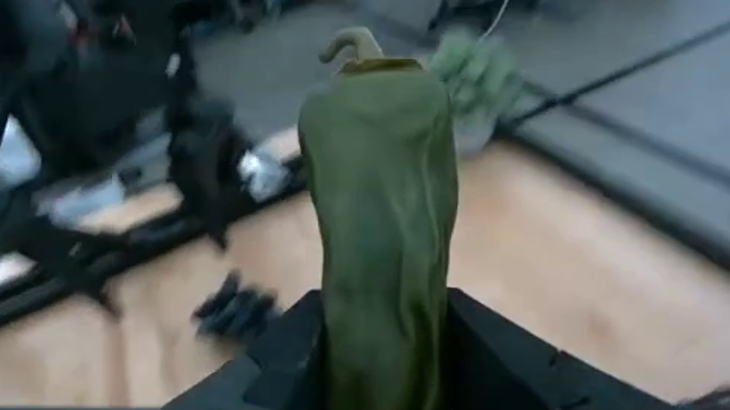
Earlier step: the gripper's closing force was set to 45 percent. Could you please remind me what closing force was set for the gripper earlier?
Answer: The gripper's closing force was set to 45 percent.
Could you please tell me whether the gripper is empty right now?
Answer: No, the gripper is not empty.
What's the camera depth reading for the green pickle located at (379, 191)?
Answer: The camera is 3.8 in from the green pickle located at (379, 191).
how far point (570, 23) from point (64, 161)
Answer: Close to 122.1 in.
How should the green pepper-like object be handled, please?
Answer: Grip it gently but securely.
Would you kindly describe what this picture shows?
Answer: A dark gripper holds a green, pepper-like object with a curved stem above a light tan surface, with a blurry background of dark equipment and a grey floor.
Distance of the green pickle located at (379, 191) relative to point (432, 194)?
Answer: Approximately 0.4 in.
